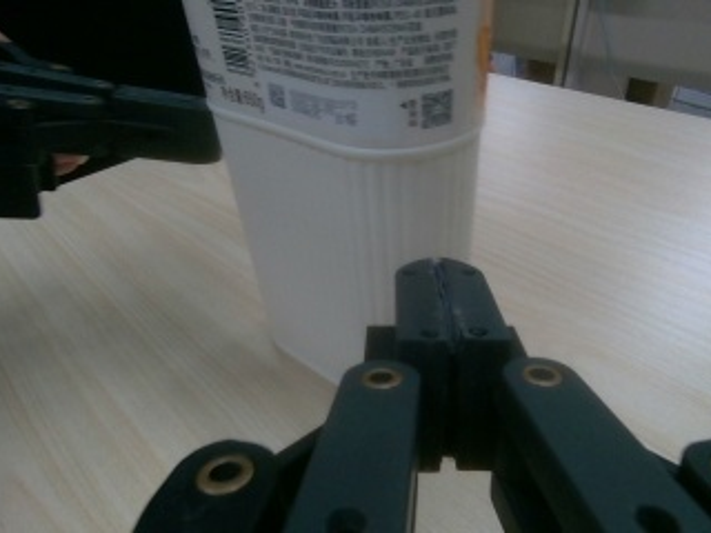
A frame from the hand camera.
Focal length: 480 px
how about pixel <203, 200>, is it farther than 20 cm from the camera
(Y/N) Y
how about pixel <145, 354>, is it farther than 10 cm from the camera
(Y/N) Y
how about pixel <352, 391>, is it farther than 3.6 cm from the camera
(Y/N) Y
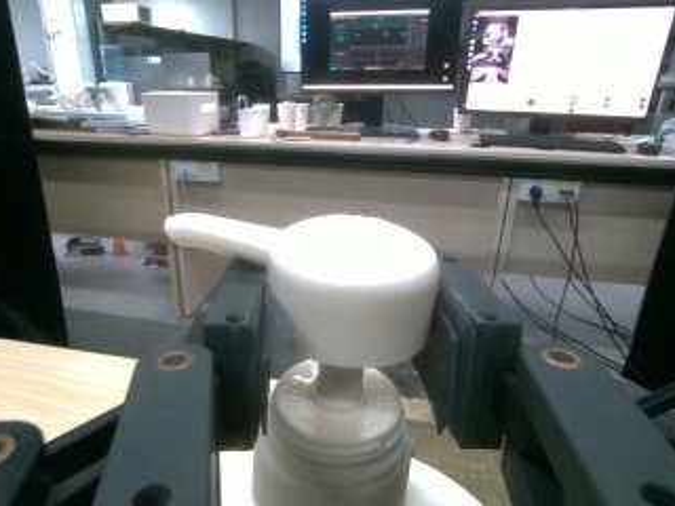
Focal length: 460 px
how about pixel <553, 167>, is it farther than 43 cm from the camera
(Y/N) Y
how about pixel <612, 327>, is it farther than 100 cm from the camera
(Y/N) Y
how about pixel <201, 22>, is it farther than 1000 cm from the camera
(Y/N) N
